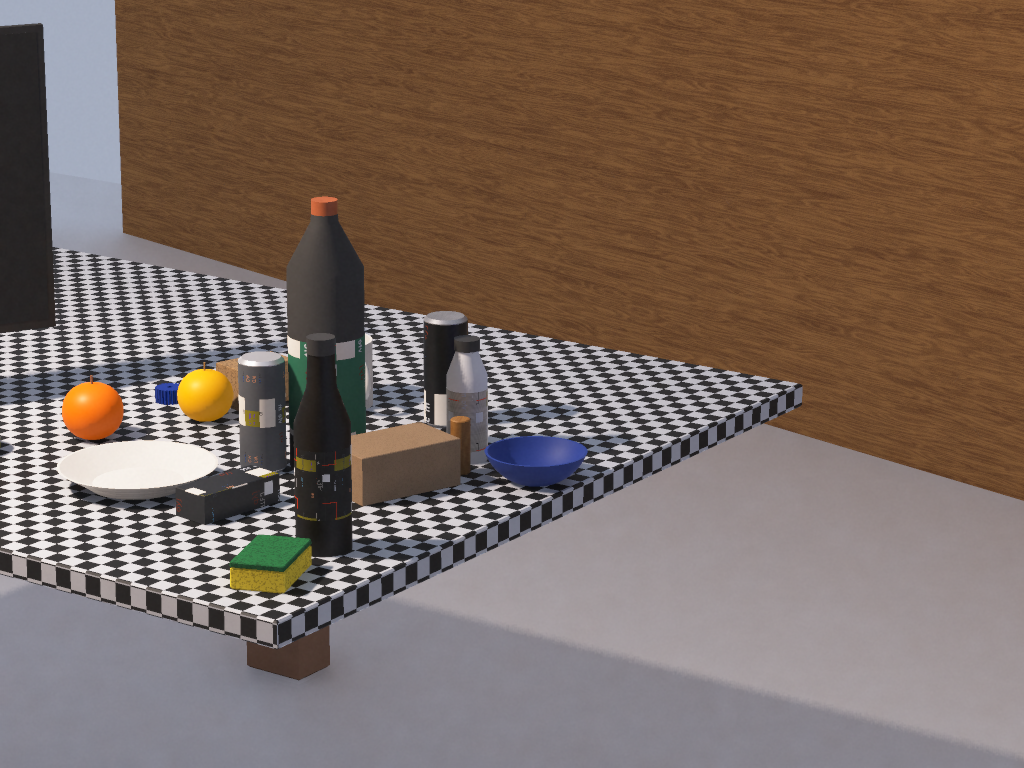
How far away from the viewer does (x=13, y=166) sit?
3.51m

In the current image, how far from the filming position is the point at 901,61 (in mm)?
6249

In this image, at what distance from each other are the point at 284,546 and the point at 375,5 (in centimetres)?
467.9

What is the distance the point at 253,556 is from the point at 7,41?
83.2 centimetres

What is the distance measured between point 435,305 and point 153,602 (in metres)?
4.63

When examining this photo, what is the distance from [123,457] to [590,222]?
12.487 ft

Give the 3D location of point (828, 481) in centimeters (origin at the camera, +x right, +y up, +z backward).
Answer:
(68.6, -21.1, -634.3)

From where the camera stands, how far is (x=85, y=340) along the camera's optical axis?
3.90 metres

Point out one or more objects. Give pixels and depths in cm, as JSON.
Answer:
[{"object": "bottle", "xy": [327, 309], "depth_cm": 328.2}, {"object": "sponge", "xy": [270, 563], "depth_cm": 295.7}]

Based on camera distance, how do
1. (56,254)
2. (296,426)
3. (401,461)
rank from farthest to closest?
(56,254)
(401,461)
(296,426)

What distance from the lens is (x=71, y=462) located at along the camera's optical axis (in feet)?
10.87

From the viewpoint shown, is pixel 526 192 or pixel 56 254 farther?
pixel 526 192

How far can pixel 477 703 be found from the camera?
512.4 cm

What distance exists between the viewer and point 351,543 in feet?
10.12

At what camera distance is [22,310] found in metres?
3.56

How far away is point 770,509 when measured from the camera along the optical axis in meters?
6.16

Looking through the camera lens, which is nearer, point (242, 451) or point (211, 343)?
point (242, 451)

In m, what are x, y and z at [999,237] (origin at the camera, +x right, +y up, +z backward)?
(1.022, 0.307, -6.136)
